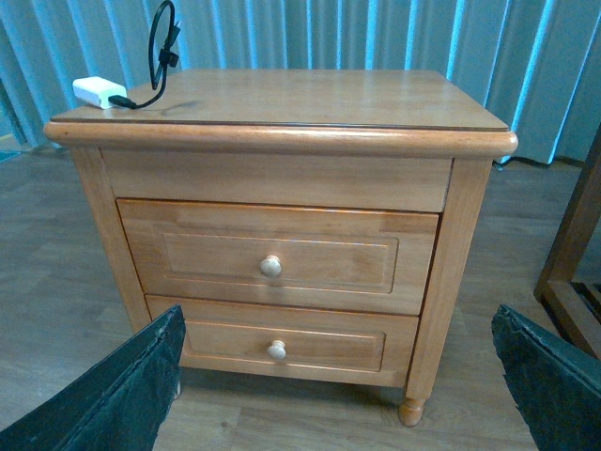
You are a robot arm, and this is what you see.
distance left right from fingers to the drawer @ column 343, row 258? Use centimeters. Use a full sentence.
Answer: The sideways correction needed to align the end effector with the drawer @ column 343, row 258 is 4.1 cm to the right.
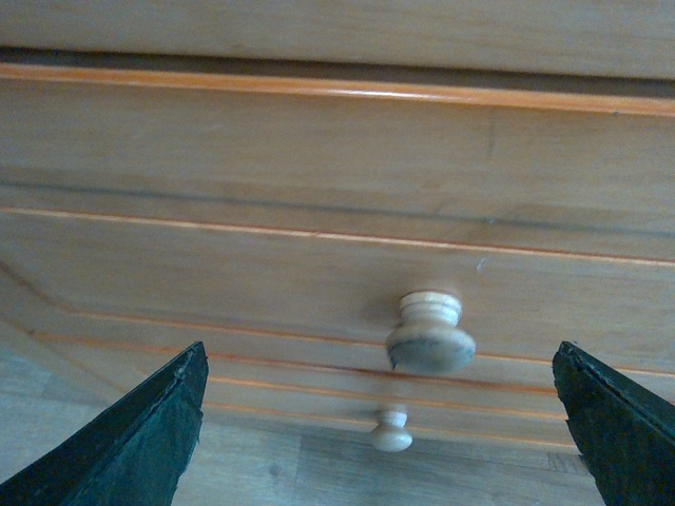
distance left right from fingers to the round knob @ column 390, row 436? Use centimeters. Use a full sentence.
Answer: The sideways correction needed to align the end effector with the round knob @ column 390, row 436 is 2.3 cm to the right.
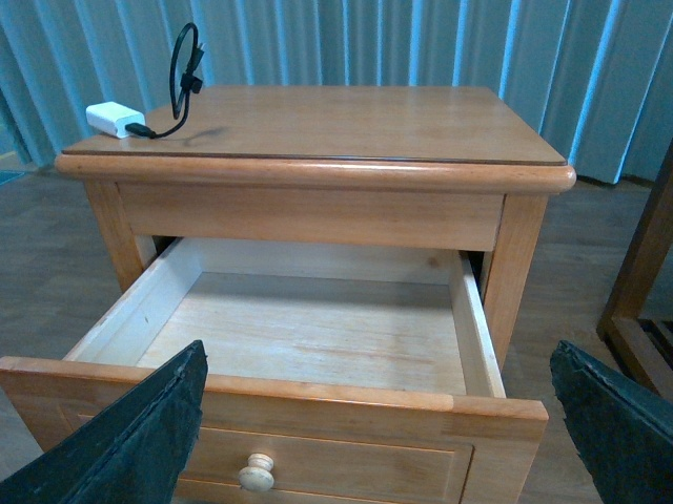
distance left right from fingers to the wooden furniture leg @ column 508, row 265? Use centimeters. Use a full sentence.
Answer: The sideways correction needed to align the end effector with the wooden furniture leg @ column 508, row 265 is 16.0 cm to the right.
